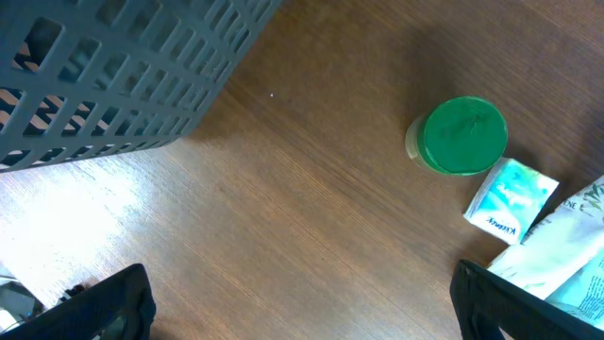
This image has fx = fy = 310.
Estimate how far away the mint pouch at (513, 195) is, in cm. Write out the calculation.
Real span ≈ 7.3 cm
Edge pixels: (490, 232), (530, 168)
Apparent span = √((530 - 490)² + (232 - 168)²) = 75 px
Depth = focal length · real span / apparent span = 310 · 7.3 / 75 = 30.2 cm
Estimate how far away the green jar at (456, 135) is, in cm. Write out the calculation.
Real span ≈ 6.3 cm
Edge pixels: (456, 98), (456, 175)
Apparent span = 175 - 98 = 77 px
Depth = focal length · real span / apparent span = 310 · 6.3 / 77 = 25.4 cm
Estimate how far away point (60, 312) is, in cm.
6.4
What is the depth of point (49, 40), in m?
0.14
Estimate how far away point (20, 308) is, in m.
0.42
